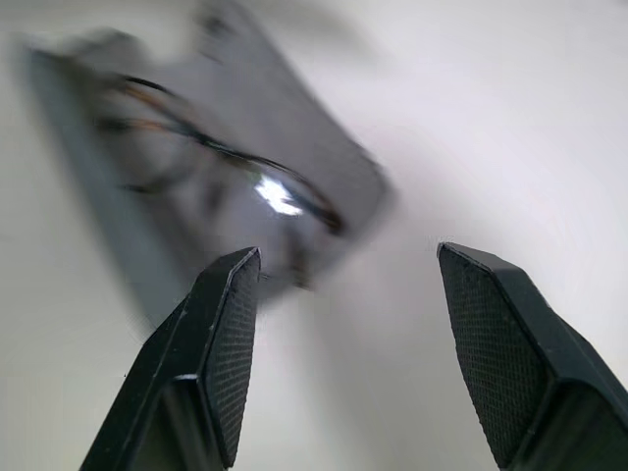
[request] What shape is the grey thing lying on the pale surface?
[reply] Roughly rectangular, with a rounded corner
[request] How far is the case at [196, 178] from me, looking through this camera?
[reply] 7.5 inches
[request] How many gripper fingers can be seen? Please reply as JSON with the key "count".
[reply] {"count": 2}
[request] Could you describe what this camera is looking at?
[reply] A blurry grey object shaped like an open tray or case rests on a pale, whitish surface, with dark and orange-brown wire-like strands and a bright white spot inside it. Two dark gripper fingers with textured inner faces reach in from the bottom of the view. The rest of the surface looks mostly bare.
